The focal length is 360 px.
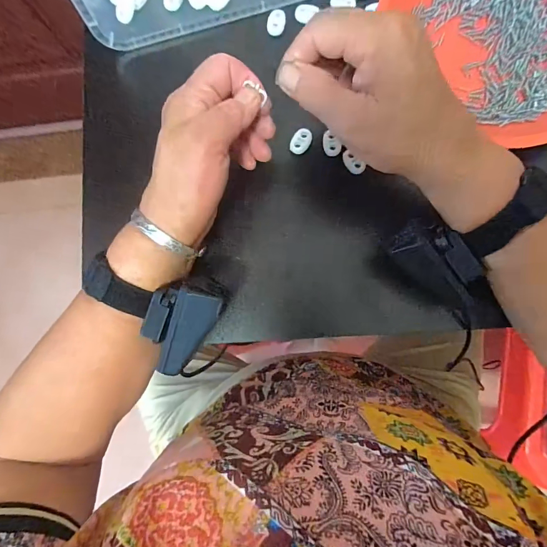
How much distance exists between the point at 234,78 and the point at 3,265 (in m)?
1.39

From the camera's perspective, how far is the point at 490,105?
0.29 metres

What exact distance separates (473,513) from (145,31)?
0.43m

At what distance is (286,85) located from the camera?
0.22 m

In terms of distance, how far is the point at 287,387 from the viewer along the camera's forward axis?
348mm

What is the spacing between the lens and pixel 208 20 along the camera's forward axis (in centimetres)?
32.1

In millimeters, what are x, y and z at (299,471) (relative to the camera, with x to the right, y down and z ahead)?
(16, 121, 217)

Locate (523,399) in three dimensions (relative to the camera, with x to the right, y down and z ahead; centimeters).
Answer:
(38.8, 19.6, 55.3)

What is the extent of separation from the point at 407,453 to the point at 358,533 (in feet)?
0.18

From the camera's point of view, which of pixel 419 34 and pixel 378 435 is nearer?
pixel 419 34

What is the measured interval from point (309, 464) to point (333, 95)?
224 millimetres

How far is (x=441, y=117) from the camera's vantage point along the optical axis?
19.9 cm

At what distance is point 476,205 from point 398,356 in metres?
0.36

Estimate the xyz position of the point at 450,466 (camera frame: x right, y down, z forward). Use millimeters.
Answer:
(105, 114, 211)

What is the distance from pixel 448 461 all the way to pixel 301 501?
3.58 inches

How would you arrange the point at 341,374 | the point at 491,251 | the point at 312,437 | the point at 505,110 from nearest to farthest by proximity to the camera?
the point at 491,251 < the point at 312,437 < the point at 505,110 < the point at 341,374

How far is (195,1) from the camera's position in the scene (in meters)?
0.32

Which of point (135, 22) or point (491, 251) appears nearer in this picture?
point (491, 251)

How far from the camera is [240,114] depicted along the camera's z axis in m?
0.22

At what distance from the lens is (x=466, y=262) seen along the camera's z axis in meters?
0.23

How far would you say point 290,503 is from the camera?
200 mm

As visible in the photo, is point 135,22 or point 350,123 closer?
point 350,123

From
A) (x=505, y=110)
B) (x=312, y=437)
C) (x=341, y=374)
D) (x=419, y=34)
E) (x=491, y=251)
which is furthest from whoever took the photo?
(x=341, y=374)
